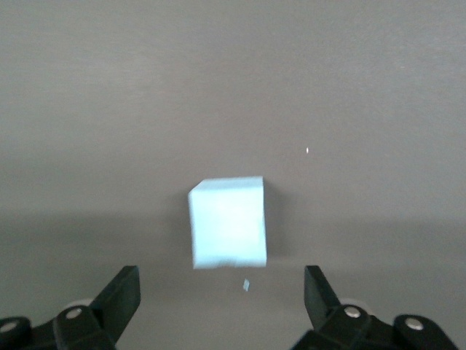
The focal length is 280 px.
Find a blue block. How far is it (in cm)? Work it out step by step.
Pixel: (226, 205)
Edges: (191, 224), (265, 221)
Span in the image = sqrt((265 - 191)^2 + (224 - 221)^2) = 74 px
Physical span: about 5.4 cm
Depth = focal length * physical span / span in the image = 280 * 5.4 / 74 = 20.4 cm
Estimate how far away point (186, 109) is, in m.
0.26
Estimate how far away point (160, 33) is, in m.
0.26
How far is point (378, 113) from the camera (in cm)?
25.3
